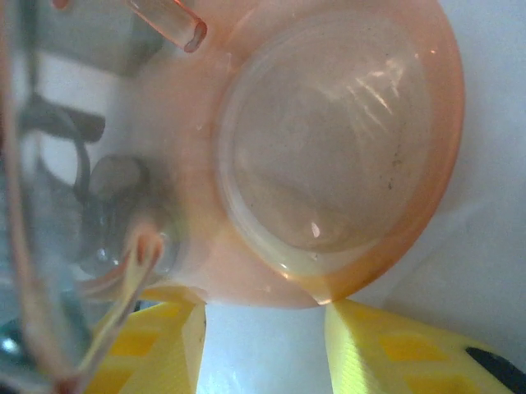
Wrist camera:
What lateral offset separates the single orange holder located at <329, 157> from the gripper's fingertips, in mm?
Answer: right 20 millimeters
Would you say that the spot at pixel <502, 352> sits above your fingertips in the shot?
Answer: no
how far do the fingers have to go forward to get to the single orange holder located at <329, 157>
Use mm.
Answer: 29 millimeters
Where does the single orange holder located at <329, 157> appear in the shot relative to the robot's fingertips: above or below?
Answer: above
